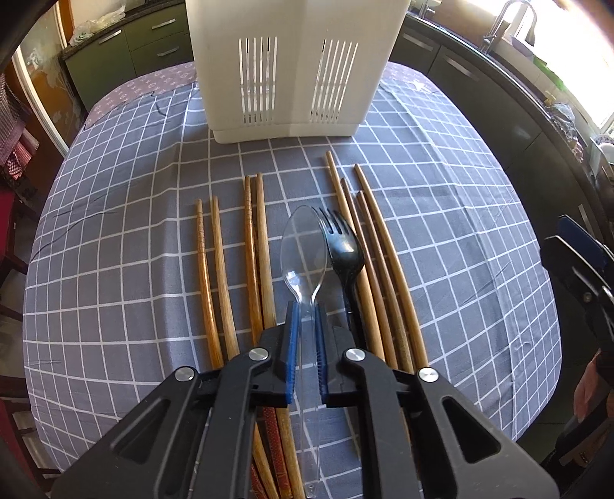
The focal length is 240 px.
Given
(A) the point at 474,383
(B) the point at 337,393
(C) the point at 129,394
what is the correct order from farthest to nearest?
(A) the point at 474,383, (C) the point at 129,394, (B) the point at 337,393

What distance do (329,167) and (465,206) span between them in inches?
5.44

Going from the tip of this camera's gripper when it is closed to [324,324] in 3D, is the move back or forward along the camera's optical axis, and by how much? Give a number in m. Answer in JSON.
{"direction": "back", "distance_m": 0.032}

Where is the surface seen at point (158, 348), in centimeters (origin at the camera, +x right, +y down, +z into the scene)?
(-9.0, 6.0, 11.7)

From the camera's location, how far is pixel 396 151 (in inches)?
7.99

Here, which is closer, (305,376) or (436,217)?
(305,376)

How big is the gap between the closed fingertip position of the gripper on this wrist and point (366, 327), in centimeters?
4.0

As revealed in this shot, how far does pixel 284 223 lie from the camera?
0.16m

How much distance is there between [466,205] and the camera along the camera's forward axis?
0.19 meters

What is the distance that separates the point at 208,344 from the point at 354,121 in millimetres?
205

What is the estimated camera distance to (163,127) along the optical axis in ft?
0.61

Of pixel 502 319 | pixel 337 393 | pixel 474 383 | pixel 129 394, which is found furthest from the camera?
pixel 502 319

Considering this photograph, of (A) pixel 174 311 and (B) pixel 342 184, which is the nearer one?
(A) pixel 174 311

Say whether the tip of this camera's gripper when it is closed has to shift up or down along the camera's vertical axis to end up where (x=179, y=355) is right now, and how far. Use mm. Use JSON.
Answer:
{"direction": "down", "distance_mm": 27}

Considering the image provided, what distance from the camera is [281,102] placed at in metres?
0.15

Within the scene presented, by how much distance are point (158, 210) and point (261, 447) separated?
17.5 cm

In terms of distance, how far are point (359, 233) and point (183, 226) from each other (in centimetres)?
12.3

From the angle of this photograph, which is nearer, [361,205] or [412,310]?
[412,310]

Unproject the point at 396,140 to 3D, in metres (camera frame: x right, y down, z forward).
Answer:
(0.094, -0.113, 0.210)

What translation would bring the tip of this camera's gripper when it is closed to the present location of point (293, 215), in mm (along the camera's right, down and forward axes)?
(-7, -59, 27)

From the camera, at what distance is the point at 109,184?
0.16 meters

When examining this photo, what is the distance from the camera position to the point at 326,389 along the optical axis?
68 mm

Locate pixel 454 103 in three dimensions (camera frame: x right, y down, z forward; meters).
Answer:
(0.484, -0.479, 0.538)

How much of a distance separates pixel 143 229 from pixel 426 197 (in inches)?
9.12

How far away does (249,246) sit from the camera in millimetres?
146

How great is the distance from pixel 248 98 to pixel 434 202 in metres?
0.17

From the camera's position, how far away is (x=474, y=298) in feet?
0.50
